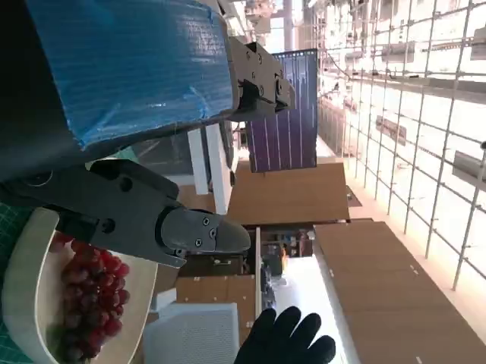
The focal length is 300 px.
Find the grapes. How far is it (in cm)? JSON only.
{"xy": [92, 291], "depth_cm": 32.8}
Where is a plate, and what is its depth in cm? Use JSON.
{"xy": [23, 304], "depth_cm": 22.8}
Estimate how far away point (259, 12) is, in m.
4.226
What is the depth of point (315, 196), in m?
3.420
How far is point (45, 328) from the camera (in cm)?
29.3
